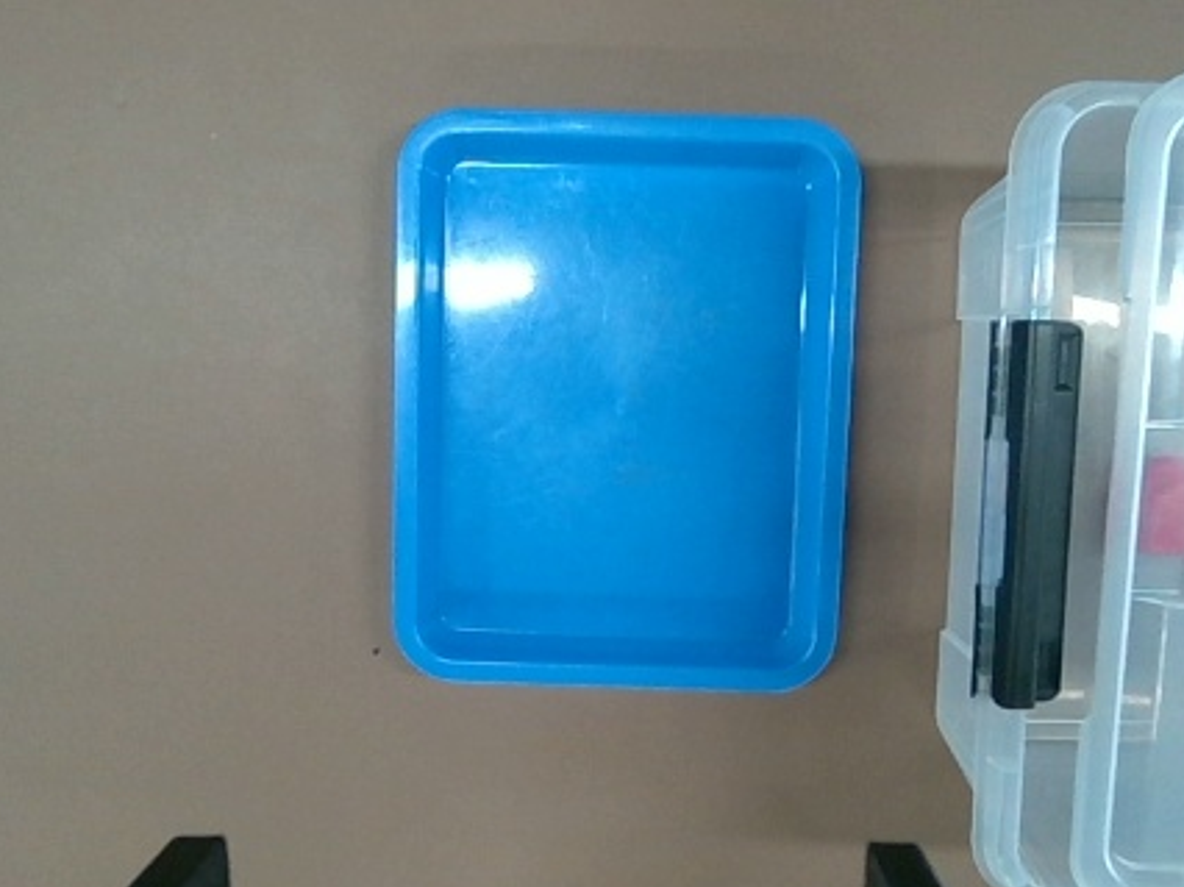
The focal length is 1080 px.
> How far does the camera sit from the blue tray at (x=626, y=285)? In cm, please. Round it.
64 centimeters.
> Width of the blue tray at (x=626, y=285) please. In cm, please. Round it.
26 centimeters.
